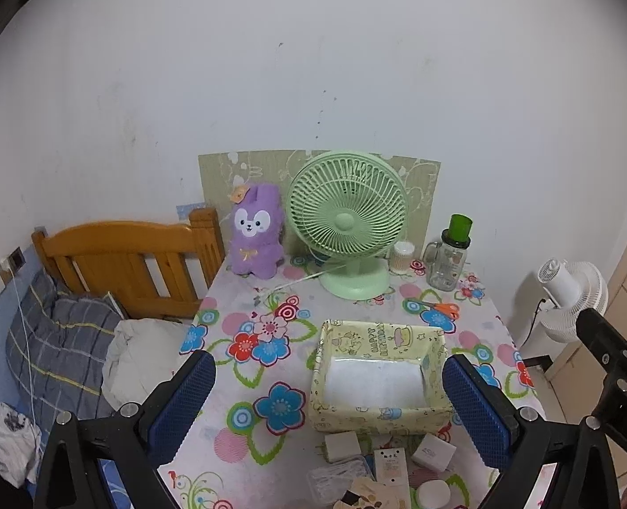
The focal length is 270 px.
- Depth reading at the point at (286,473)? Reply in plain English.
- I'd say 29.0 cm.
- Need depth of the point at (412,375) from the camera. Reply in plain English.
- The point at (412,375) sits about 41.9 cm away.
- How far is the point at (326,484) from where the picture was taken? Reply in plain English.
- About 26.9 cm from the camera.
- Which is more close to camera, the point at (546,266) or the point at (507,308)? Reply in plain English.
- It's the point at (546,266).
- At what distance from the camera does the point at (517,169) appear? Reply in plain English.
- The depth is 56.5 cm.
